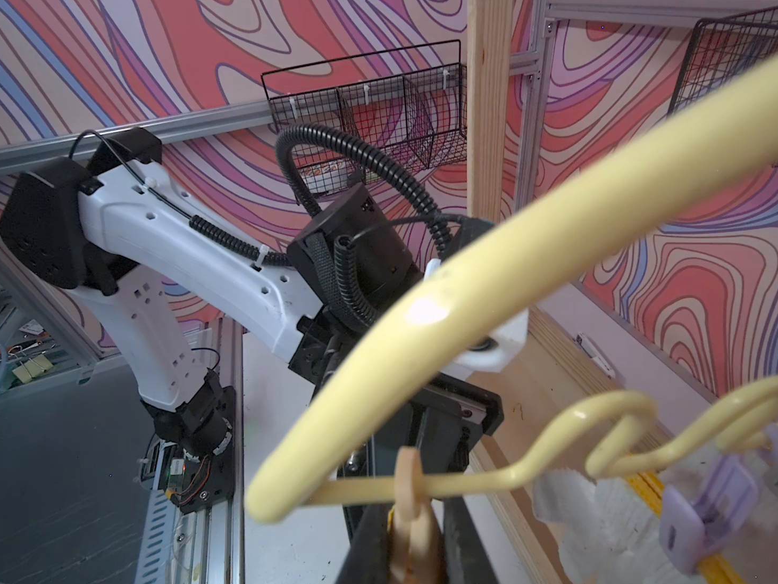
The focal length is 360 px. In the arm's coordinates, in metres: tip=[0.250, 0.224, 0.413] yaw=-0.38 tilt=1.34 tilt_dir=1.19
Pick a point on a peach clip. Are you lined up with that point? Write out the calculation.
Peach clip: at (412, 543)
Going straight down, the gripper lands at: (422, 513)
Gap right in the image ≈ -0.001 m
Gap up in the image ≈ -0.012 m
Image right, in the arm's axes = (cos(yaw), sin(yaw)) = (cos(-0.38), sin(-0.38)) = (0.929, -0.371)
Image up, in the arm's axes = (-sin(yaw), cos(yaw)) = (0.371, 0.929)
Move = gap right × image right + gap up × image up = -0.001 × (0.929, -0.371) + (-0.012) × (0.371, 0.929) = (-0.005, -0.011) m
Target = tip + move = (0.250, 0.224) + (-0.005, -0.011) = (0.245, 0.213) m
Length of the move = √((-0.005)² + (-0.011)²) = 0.012 m
Lined up (within 0.02 m)? 0.012 < 0.02, so yes
